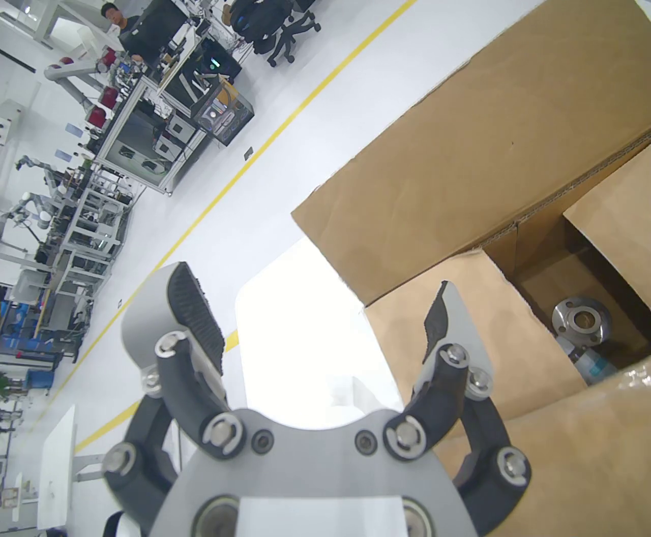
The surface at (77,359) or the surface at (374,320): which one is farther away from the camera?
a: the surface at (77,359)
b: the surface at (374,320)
a
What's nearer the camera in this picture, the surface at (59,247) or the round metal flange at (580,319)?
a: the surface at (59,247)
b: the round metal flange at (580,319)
b
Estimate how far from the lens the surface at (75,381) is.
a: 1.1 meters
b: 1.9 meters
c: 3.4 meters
c
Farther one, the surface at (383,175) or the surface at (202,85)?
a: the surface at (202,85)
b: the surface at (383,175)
a
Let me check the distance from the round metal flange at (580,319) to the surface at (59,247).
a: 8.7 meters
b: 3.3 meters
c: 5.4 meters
c
